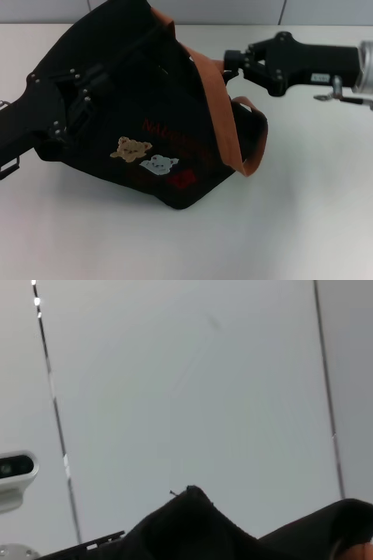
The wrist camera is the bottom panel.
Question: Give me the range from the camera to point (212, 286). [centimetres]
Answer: 79.3 cm

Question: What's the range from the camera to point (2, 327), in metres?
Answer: 0.751 m

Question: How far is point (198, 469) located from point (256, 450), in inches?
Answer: 3.6 in

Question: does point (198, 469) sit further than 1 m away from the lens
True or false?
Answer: false

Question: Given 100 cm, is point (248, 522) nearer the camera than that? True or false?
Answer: true

